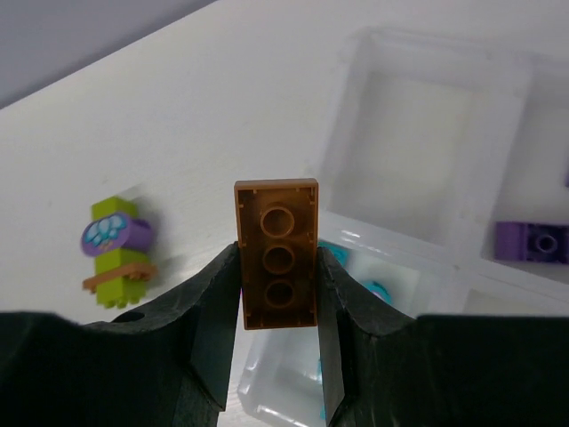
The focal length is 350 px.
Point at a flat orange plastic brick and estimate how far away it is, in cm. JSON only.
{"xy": [276, 223], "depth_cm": 13.4}
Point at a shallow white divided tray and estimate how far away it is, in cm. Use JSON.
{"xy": [340, 116], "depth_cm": 26.1}
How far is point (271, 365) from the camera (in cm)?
30.4
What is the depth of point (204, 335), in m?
0.09
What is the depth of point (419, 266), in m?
0.23
